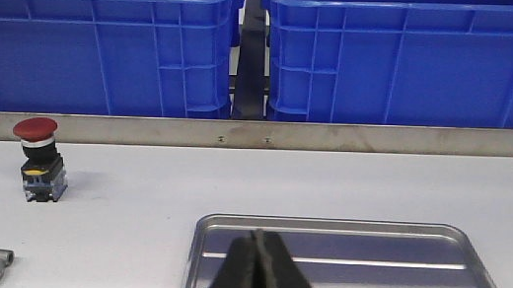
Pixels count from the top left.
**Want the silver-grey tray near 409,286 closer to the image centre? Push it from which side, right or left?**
Right.

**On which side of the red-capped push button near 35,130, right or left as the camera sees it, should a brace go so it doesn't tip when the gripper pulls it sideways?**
Right.

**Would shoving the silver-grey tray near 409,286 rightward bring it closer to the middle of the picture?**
No.

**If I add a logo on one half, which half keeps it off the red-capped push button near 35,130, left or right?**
Right.

